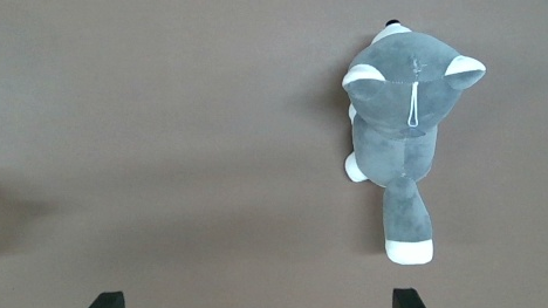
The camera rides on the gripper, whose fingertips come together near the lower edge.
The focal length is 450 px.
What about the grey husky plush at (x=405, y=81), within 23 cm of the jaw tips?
no
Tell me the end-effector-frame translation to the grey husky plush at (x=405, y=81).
12.7 cm right, 7.7 cm up and 28.9 cm forward
